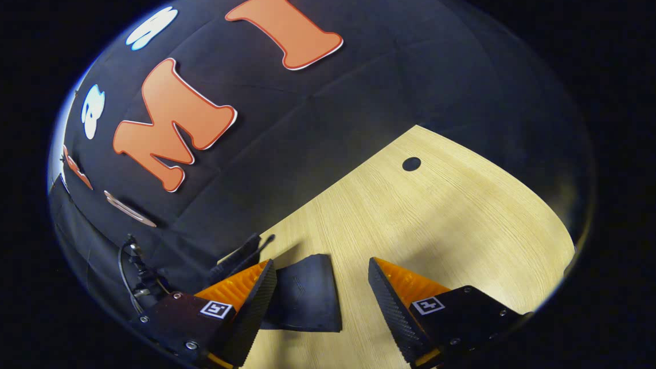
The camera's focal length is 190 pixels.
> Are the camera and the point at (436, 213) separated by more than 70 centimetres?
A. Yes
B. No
B
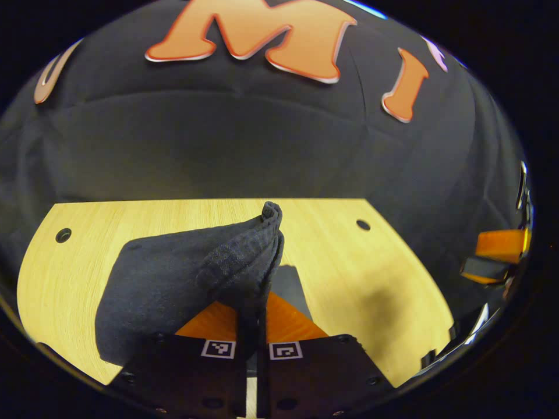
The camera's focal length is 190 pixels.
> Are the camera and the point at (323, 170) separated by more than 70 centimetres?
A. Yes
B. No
B
